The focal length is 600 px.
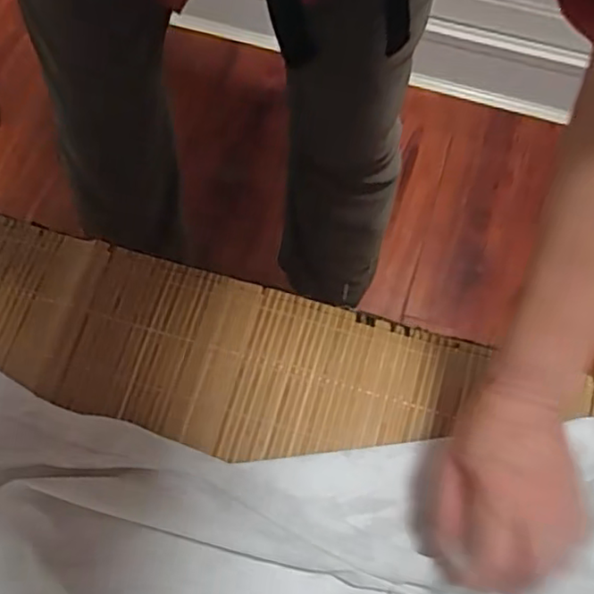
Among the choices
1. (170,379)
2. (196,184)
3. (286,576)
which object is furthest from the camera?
(196,184)

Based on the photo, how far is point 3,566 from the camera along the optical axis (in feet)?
1.336

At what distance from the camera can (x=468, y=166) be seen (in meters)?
1.176

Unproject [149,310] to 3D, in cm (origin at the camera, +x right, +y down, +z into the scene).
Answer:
(-13.5, 1.4, 53.6)

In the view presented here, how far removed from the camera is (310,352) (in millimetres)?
528

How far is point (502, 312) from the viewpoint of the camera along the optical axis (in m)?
1.021

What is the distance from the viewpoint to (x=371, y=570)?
41.8 cm

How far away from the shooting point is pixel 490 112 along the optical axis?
1.230 meters

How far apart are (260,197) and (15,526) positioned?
0.793m

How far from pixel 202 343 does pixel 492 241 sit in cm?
71.4

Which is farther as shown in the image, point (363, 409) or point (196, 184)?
point (196, 184)

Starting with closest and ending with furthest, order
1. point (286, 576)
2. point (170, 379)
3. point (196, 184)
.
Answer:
point (286, 576)
point (170, 379)
point (196, 184)

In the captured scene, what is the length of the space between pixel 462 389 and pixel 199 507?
0.246 m

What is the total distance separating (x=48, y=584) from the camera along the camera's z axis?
401mm

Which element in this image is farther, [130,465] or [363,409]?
[363,409]

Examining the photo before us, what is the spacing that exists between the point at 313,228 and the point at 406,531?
16.66 inches

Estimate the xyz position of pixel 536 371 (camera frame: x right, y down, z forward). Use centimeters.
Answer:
(14.4, 4.9, 38.0)

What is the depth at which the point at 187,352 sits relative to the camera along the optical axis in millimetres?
520

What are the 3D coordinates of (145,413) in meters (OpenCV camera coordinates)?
(-0.130, 0.099, 0.486)

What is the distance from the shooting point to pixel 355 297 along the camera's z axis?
87.7 centimetres

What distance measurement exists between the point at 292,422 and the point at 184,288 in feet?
0.519

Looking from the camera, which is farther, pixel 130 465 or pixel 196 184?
pixel 196 184

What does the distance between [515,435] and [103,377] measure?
328 mm
